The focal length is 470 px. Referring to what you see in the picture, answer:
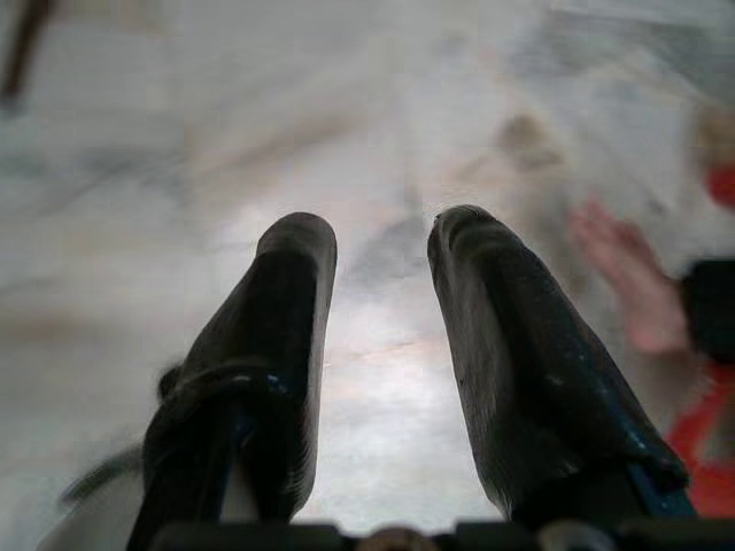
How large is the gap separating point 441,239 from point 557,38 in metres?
0.936

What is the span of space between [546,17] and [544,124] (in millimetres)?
207

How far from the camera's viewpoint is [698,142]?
3.023ft

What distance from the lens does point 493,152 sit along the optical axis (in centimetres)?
81.7

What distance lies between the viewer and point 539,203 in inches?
32.39

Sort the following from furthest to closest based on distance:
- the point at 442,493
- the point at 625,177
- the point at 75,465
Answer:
the point at 625,177, the point at 442,493, the point at 75,465

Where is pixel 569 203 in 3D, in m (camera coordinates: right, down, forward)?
(0.373, -0.122, 0.836)

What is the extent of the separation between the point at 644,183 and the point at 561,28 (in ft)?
1.100

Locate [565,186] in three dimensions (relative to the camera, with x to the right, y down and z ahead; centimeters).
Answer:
(36.7, -15.4, 83.6)

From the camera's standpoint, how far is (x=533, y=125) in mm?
835

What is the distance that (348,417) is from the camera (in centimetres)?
66.3

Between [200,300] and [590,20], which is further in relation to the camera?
[590,20]

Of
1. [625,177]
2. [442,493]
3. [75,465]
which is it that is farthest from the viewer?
[625,177]

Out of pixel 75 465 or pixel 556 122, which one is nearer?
pixel 75 465

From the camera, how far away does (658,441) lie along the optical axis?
0.066 metres

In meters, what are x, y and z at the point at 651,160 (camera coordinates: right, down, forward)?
(0.557, -0.215, 0.884)

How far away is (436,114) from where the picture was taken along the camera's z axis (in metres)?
0.806

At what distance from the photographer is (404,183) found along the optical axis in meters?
0.769

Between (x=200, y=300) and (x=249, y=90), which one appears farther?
(x=249, y=90)

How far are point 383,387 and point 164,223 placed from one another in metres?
0.388

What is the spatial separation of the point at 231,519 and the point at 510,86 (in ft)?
2.967

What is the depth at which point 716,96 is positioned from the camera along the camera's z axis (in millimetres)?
946

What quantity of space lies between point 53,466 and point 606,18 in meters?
1.163
